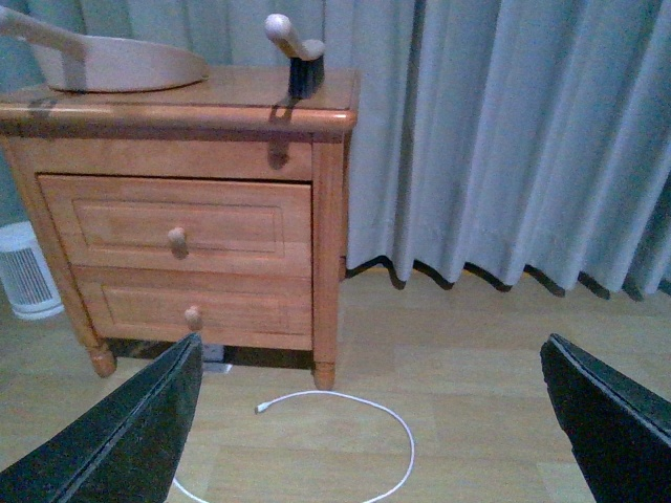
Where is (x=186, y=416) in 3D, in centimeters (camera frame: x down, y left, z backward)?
(3.6, 3.3, -9.2)

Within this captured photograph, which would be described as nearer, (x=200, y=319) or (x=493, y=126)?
(x=200, y=319)

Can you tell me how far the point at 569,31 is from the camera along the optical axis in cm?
73.6

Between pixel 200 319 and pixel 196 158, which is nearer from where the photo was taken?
pixel 196 158

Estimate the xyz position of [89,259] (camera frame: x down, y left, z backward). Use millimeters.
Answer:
(5, 370, -624)

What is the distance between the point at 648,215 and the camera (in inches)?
34.59

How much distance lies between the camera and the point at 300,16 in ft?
2.569

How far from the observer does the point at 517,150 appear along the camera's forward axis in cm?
87.1

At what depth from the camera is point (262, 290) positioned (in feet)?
2.095

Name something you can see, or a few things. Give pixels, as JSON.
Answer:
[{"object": "white cable", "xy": [412, 446]}]

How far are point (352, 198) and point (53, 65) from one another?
23.16 inches

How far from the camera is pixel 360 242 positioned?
1014 millimetres

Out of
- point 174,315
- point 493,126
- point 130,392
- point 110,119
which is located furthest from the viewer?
point 493,126

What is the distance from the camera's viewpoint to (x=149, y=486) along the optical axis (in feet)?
0.259

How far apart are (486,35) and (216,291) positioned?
0.661 m

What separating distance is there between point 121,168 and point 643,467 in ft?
2.007

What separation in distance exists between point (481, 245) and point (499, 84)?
0.377 meters

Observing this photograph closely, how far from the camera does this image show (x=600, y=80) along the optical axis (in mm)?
787
